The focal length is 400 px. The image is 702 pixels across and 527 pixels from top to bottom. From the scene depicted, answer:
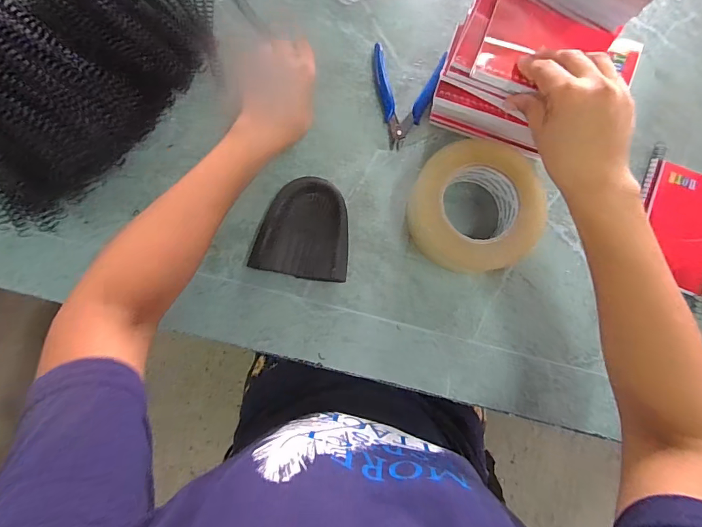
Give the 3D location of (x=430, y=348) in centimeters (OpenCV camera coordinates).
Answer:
(8.6, 9.2, 43.7)

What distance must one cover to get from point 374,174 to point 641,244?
25.9 cm

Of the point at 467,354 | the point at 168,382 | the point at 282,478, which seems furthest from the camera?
the point at 168,382

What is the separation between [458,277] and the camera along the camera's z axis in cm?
44.4

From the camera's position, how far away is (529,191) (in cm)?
39.6

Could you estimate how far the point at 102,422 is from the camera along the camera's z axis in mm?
261

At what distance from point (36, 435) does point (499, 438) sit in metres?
1.351

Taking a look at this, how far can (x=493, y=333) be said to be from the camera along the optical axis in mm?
440

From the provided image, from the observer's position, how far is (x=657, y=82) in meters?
0.478

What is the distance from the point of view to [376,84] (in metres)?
0.462

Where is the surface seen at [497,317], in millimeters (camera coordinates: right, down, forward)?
(160, 59, 441)

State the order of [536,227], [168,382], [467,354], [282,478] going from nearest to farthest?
[282,478] < [536,227] < [467,354] < [168,382]

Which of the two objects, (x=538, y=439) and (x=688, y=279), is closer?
(x=688, y=279)

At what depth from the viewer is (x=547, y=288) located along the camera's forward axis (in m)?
0.440

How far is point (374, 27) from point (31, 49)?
345 mm

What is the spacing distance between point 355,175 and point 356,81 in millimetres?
112

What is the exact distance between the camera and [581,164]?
299mm

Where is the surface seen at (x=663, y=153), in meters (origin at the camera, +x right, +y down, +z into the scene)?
(0.348, -0.122, 0.451)

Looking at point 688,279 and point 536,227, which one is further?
point 688,279

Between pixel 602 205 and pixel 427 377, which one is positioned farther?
pixel 427 377

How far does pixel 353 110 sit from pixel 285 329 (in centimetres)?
25.7

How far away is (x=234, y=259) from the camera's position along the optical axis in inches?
17.60

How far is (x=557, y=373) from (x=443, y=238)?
196 mm
